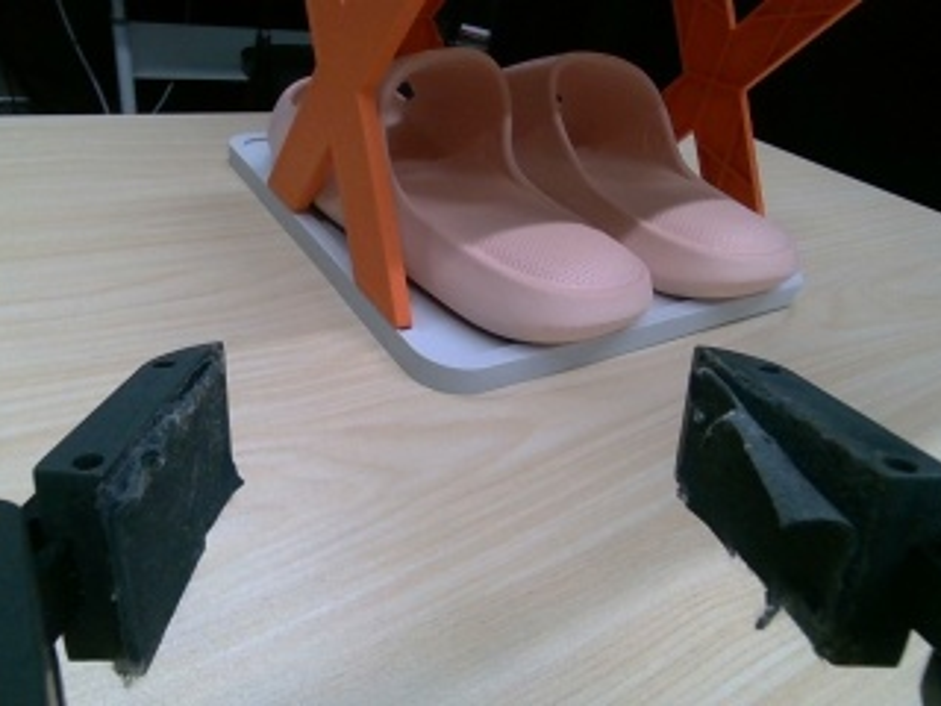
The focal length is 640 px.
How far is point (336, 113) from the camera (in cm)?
25.7
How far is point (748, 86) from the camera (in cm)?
34.6
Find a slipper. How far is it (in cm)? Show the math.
Pixel: (598, 157)
Edge pixels: (531, 63), (735, 295)
Size in the image = sqrt((735 - 531)^2 + (295 - 63)^2) = 309 px
True size: about 15.8 cm
Depth = focal length * true size / size in the image = 640 * 15.8 / 309 = 32.7 cm
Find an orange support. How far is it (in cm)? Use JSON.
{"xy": [733, 51], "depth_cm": 34.8}
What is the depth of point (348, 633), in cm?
15.8
